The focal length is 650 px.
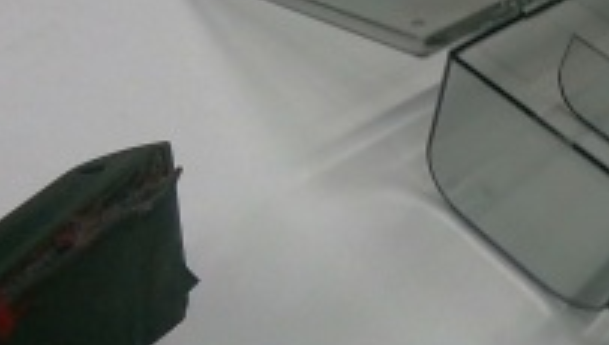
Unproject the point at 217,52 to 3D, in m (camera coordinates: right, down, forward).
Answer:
(-0.026, -0.037, 0.208)

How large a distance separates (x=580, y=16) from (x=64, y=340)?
0.165m

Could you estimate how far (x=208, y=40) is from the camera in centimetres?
21.2

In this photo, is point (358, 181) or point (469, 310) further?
point (358, 181)

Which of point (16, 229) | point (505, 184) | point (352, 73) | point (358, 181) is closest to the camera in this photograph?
point (16, 229)

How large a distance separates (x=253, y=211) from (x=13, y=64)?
0.085 meters

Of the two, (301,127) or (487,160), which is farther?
(301,127)

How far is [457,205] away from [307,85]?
0.202ft

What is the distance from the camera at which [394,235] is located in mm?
165

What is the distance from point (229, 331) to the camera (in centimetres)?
14.8

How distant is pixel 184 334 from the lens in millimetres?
147

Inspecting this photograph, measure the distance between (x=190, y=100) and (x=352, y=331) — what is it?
84mm

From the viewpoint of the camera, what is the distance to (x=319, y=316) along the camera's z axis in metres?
0.150

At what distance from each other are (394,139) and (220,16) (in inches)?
2.93

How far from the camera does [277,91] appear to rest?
0.198 meters

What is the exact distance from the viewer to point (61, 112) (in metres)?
0.188

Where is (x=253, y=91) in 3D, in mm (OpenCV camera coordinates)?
(-14, -24, 197)

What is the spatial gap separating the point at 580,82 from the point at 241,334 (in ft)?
0.445

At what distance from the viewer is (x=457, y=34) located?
147 mm

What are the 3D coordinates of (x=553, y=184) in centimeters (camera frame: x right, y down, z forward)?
(5.4, 0.3, 13.5)

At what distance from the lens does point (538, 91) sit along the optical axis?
0.642ft

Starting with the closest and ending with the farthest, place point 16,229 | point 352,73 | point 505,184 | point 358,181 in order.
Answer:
point 16,229 < point 505,184 < point 358,181 < point 352,73
